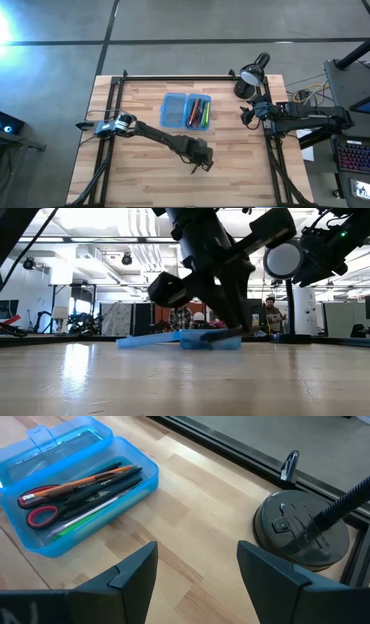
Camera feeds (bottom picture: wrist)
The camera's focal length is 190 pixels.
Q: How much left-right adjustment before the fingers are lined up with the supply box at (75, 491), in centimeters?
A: 18.8 cm to the left
